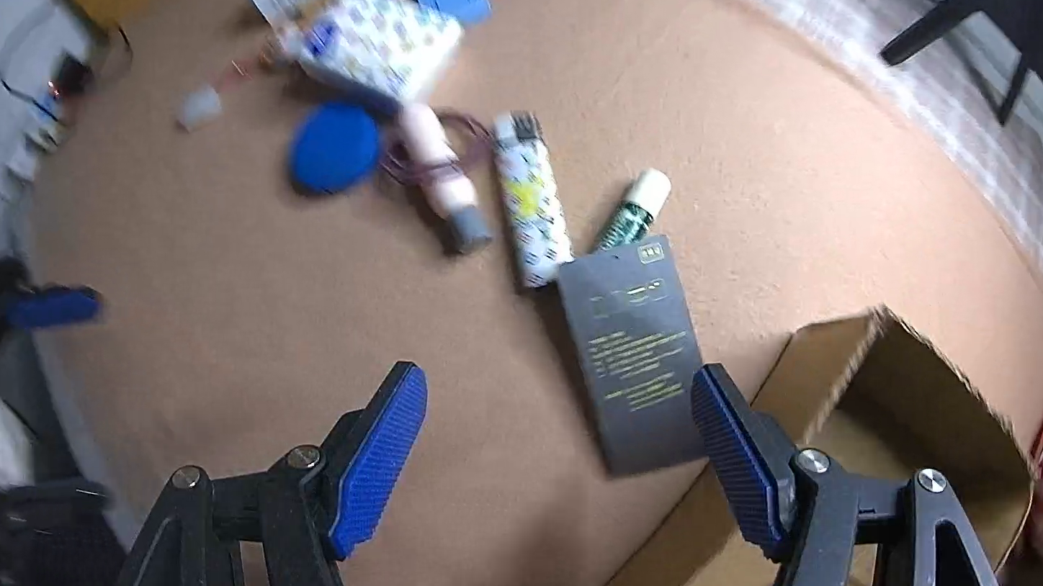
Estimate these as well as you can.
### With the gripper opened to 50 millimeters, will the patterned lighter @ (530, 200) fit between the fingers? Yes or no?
yes

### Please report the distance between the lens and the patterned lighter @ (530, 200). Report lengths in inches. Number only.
7.3

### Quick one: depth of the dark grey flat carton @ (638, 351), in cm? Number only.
17.2

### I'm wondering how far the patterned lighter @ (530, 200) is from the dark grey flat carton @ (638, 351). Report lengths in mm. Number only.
76

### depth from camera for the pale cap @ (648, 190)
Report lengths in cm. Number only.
18.3

